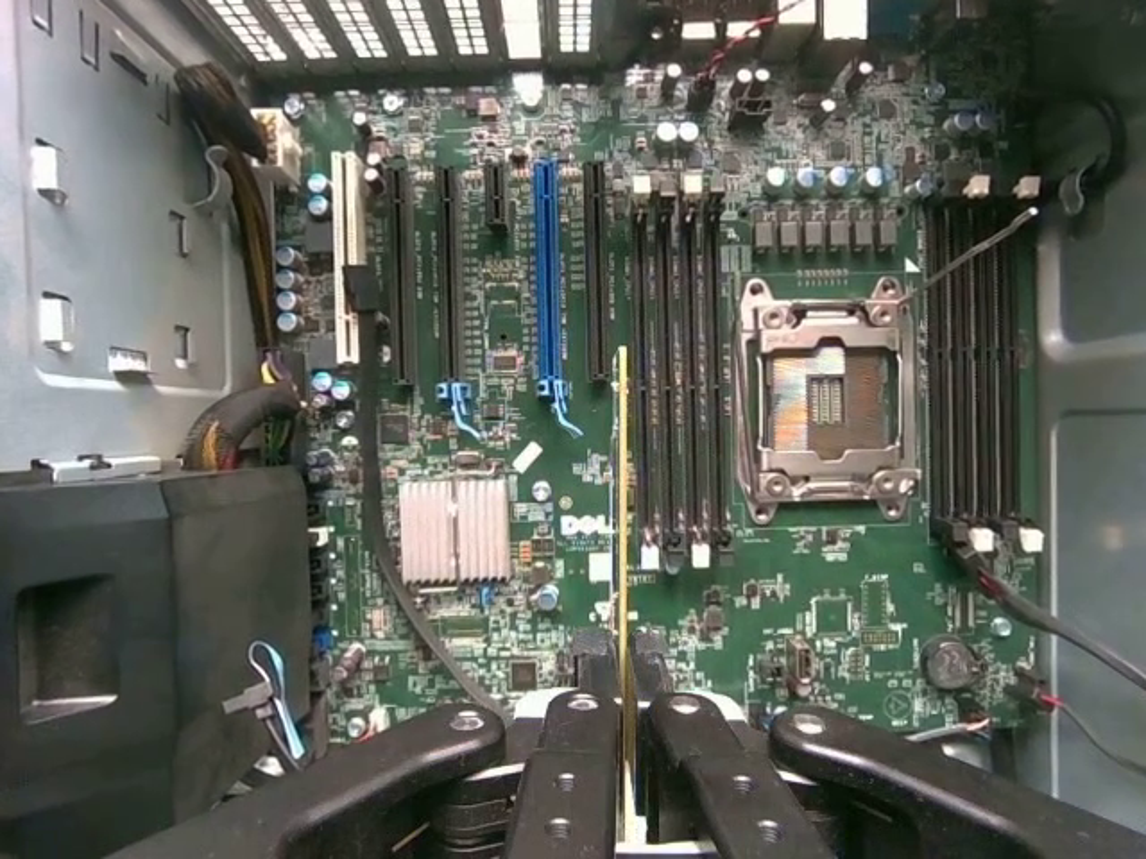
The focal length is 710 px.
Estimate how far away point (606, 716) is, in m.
0.107
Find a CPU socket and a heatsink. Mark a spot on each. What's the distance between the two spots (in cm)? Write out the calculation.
CPU socket: at (821, 365), depth ≈ 29.9 cm
Heatsink: at (452, 518), depth ≈ 29.6 cm
Gap across the image ≈ 16.9 cm
Depth gap = 29.9 − 29.6 = 0.3 cm
Total distance = √(gap across the image² + depth gap²) = √(16.9² + 0.3²) = 16.9 cm
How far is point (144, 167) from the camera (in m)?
0.221
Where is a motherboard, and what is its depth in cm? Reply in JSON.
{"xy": [735, 233], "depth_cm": 30.1}
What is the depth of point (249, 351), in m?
0.291
